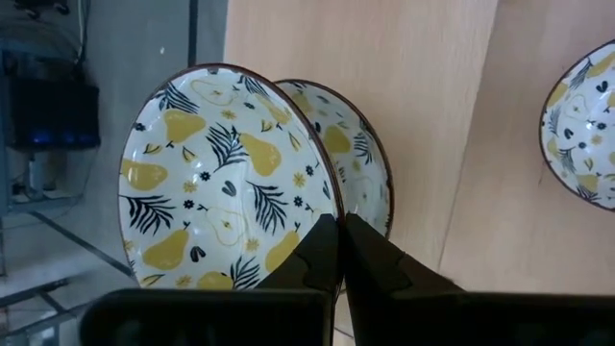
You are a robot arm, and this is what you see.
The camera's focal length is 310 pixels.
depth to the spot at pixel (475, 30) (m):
0.163
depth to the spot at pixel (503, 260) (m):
0.295
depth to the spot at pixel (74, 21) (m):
2.240
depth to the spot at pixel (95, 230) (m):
2.372
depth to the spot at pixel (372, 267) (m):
0.068
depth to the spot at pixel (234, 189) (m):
0.151
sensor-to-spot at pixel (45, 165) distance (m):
2.510
